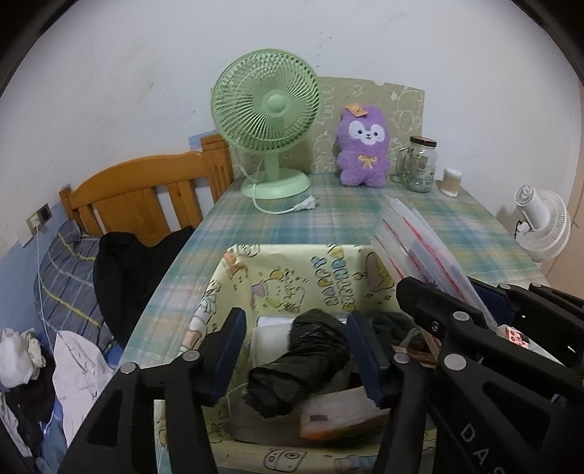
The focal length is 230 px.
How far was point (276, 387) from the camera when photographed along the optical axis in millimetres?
107

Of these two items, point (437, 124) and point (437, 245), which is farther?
point (437, 124)

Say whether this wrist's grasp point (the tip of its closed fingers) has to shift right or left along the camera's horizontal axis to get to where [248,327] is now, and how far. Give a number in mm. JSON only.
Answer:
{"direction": "left", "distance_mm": 42}

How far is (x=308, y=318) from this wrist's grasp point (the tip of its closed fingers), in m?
0.050

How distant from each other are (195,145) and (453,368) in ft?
2.337

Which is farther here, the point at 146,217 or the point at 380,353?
the point at 146,217

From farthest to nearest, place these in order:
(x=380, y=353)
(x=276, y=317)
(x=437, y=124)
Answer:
(x=437, y=124)
(x=276, y=317)
(x=380, y=353)

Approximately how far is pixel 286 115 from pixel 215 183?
335mm

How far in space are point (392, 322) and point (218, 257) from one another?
26.0 centimetres

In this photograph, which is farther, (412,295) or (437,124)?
(437,124)

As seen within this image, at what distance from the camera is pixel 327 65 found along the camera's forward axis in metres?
0.416

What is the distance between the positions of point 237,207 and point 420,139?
464 mm

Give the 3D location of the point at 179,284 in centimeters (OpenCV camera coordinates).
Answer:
(-16.4, 4.2, 28.8)

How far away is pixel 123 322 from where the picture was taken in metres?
0.488

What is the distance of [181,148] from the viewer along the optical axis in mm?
565

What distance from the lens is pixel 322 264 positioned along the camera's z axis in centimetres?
18.0

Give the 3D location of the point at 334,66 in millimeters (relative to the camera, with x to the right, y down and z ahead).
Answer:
(102, -484, 416)

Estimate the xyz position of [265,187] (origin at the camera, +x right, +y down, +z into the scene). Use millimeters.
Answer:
(-65, -154, 491)

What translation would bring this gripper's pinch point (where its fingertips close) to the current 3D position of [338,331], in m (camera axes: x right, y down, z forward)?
(0.032, 0.021, 0.025)

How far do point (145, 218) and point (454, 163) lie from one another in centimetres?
108.9

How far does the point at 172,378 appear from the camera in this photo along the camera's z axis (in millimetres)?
61

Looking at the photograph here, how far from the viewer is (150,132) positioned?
0.522 metres

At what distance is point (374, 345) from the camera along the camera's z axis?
0.262 ft

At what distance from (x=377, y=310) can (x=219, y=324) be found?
0.476 feet

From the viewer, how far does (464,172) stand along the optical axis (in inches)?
21.55

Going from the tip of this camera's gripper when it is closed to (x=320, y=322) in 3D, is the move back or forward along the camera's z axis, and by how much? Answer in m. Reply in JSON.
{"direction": "forward", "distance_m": 0.035}

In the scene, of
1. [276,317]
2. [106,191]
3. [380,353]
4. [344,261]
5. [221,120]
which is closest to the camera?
[380,353]
